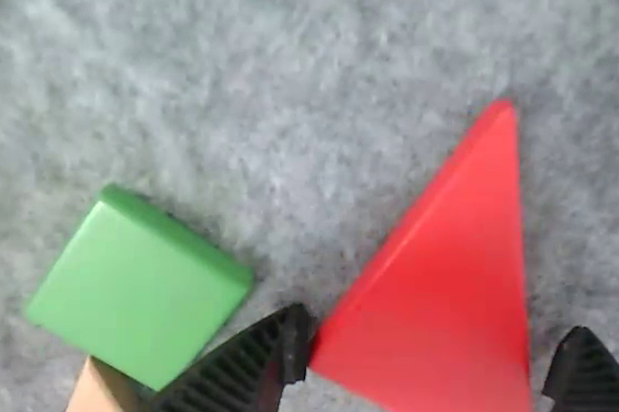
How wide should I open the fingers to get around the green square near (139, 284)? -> 1.4 in
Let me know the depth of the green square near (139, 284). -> 4.1 in
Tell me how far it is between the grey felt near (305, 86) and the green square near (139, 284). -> 2.1 in
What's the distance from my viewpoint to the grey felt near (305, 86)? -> 3.7 in
